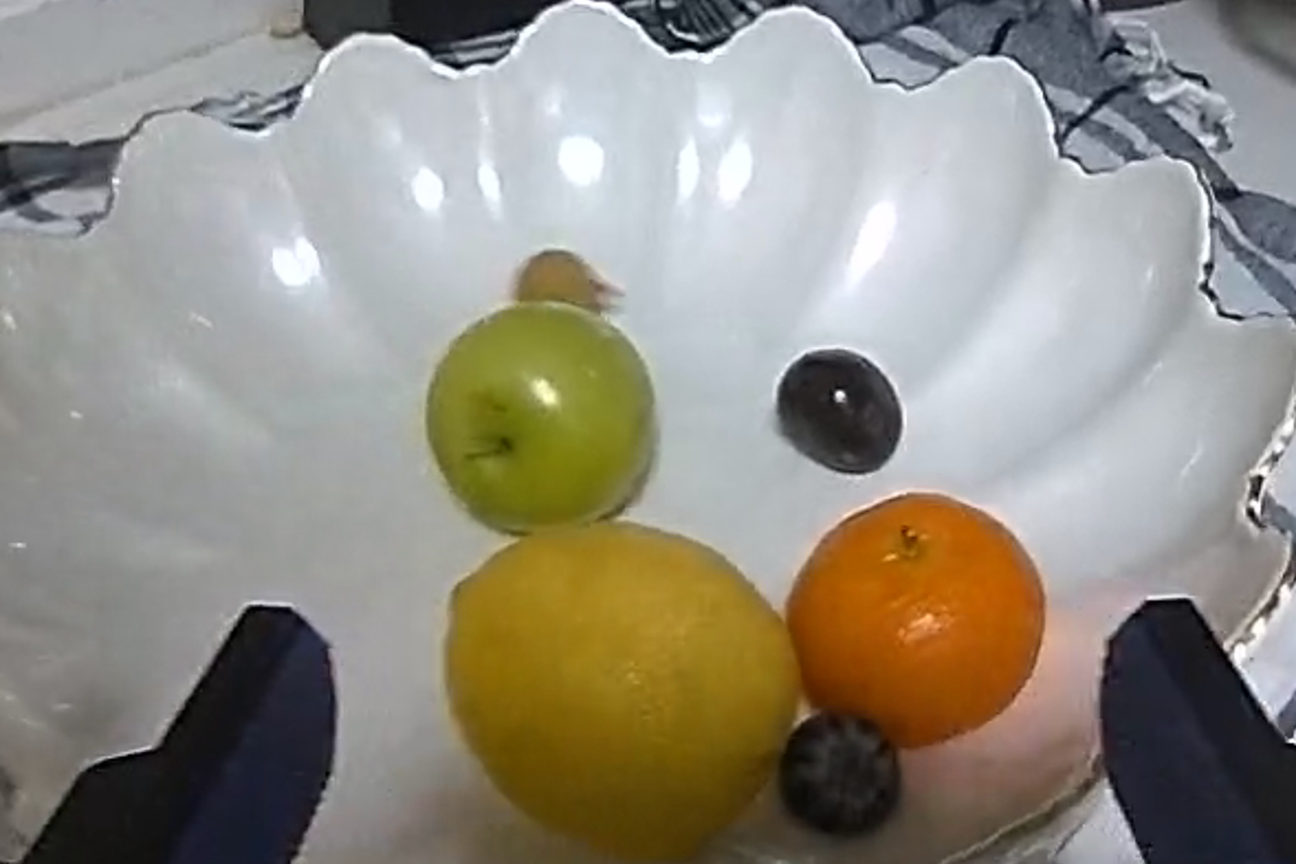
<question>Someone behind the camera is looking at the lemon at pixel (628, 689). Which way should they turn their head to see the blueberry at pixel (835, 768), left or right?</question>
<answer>Right.</answer>
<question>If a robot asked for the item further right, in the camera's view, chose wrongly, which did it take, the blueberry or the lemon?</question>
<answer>The lemon.</answer>
